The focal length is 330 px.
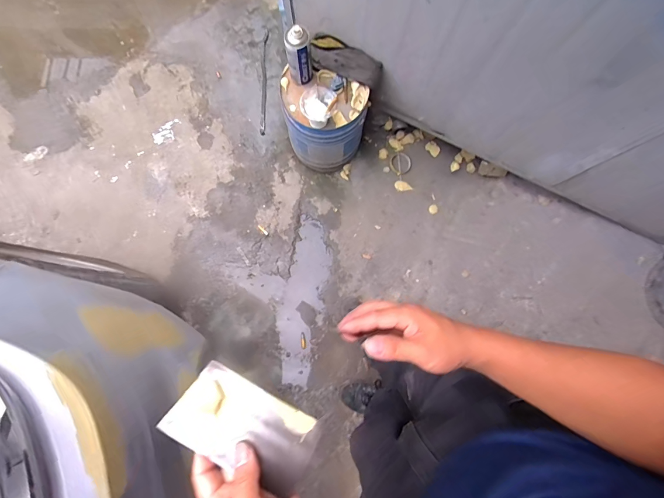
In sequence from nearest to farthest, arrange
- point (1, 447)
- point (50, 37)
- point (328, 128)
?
point (1, 447) < point (328, 128) < point (50, 37)

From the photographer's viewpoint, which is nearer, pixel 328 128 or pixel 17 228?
pixel 328 128

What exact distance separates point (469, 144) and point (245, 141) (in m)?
0.85

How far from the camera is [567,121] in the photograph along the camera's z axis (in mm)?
905

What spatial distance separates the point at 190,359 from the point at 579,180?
1237 millimetres

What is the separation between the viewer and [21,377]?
37.5 centimetres

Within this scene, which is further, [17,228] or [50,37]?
[50,37]

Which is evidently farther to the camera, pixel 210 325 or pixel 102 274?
pixel 210 325

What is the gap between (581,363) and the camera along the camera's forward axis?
330 mm

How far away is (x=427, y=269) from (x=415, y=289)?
3.49 inches

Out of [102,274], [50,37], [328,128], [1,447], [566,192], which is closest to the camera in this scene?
[1,447]

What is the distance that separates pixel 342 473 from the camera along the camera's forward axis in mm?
1180

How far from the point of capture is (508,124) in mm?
1029

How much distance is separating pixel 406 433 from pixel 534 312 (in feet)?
2.72

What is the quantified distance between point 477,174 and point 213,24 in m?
1.28

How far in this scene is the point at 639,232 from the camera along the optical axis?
1.18m

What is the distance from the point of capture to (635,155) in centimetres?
89.5

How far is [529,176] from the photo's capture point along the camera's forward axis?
3.903ft

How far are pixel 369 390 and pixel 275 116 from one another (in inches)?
43.24

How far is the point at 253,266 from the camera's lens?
4.105 feet

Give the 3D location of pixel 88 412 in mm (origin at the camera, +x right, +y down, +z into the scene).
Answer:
(-293, 195, 402)

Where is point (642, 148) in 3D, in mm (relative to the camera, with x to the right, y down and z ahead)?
(794, -258, 864)

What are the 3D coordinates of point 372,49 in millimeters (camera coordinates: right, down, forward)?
(113, -563, 919)
